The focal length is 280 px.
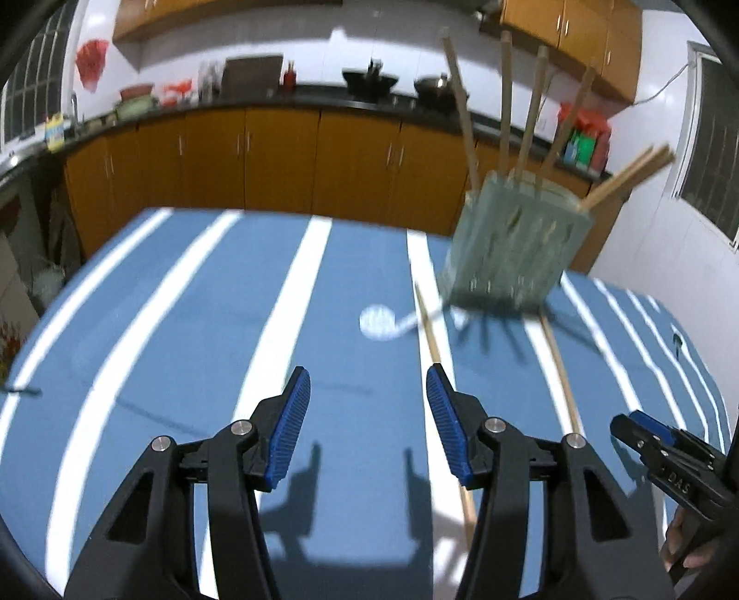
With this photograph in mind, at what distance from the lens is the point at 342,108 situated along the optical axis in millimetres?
1088

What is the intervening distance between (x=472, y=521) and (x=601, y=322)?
1.197 ft

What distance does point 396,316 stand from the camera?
0.883ft

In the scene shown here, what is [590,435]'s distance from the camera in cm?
18.4

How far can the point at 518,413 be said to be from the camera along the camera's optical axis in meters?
0.20

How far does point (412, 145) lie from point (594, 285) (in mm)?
1084

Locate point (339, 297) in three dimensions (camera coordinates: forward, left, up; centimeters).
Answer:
(27.4, 2.8, 0.2)

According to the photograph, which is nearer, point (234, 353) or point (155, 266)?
point (234, 353)

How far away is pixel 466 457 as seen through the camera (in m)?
0.07

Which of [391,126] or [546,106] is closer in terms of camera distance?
[391,126]

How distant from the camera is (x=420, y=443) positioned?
176 mm

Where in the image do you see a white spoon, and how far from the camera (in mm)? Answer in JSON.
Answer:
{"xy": [383, 320], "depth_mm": 261}

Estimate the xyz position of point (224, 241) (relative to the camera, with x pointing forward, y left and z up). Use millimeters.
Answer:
(314, 176, 71)

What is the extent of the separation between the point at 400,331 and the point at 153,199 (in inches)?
73.64

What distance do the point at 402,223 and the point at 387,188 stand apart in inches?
8.54

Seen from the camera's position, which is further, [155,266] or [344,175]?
[344,175]

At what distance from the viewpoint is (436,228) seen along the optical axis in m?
1.50

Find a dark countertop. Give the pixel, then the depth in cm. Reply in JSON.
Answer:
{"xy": [323, 99], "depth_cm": 112.1}

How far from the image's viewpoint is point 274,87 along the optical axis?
4.478ft
